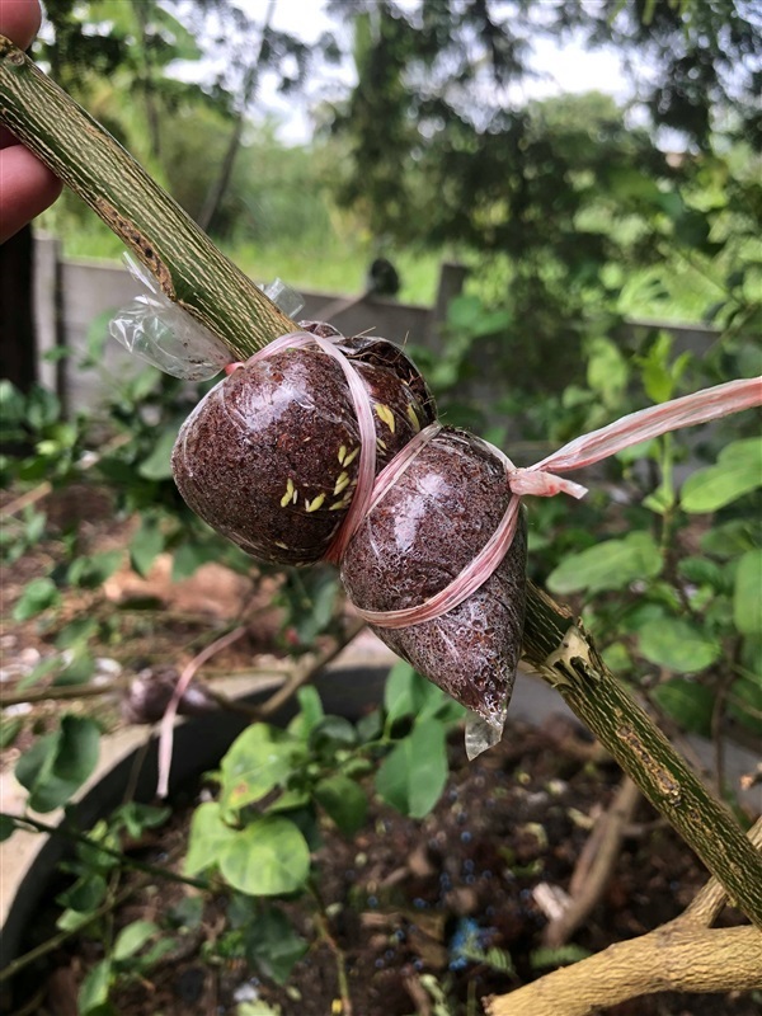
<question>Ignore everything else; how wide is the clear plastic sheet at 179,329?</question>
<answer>0.038 m</answer>
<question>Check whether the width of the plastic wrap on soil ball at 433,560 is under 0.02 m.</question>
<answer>no</answer>
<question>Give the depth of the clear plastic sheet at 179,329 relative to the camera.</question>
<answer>0.304 m</answer>
